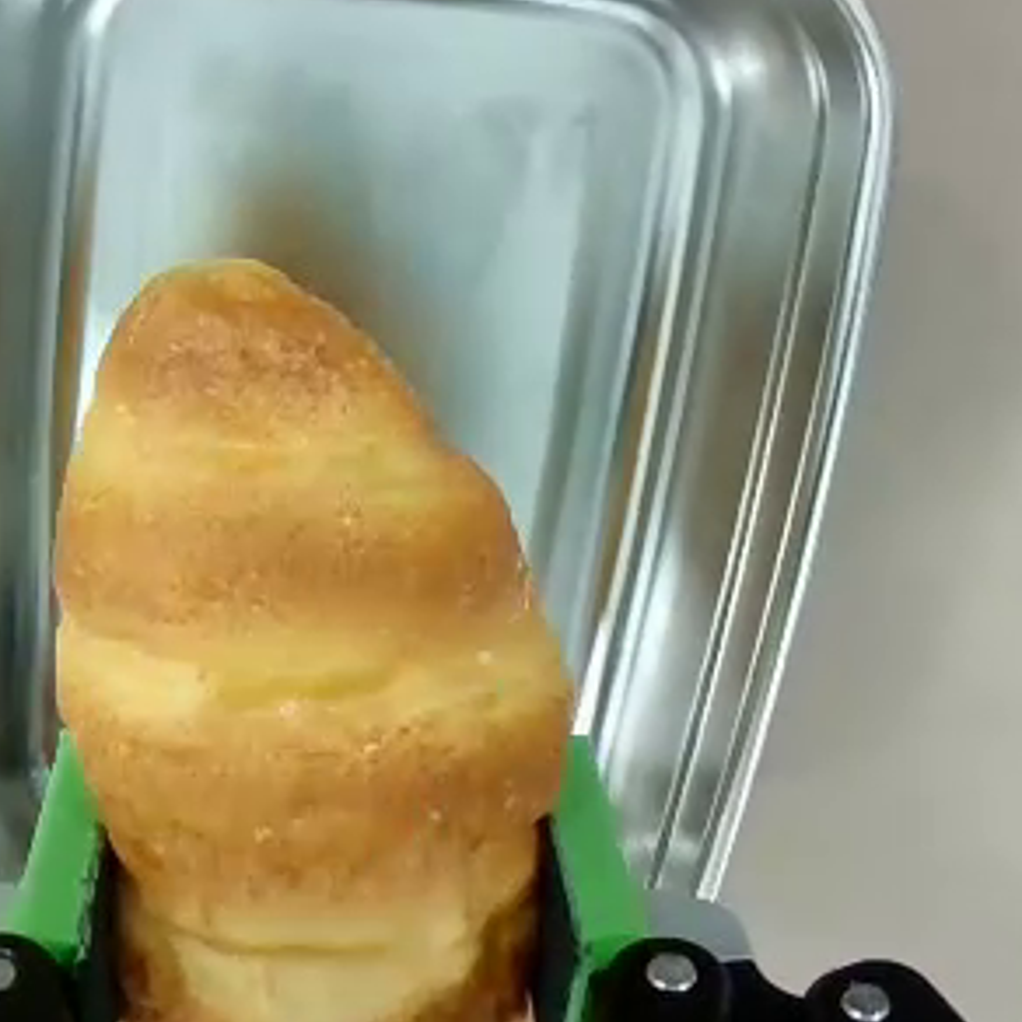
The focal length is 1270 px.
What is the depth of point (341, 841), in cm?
11.0
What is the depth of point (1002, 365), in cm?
22.2
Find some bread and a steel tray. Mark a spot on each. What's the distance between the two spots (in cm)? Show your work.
Bread: at (309, 684), depth ≈ 11.1 cm
Steel tray: at (411, 152), depth ≈ 20.6 cm
Difference in the image plane ≈ 6.9 cm
Depth difference = 20.6 - 11.1 = 9.5 cm
Total distance = √(difference in the image plane² + depth difference²) = √(6.9² + 9.5²) = 11.7 cm
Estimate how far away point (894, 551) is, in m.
0.233
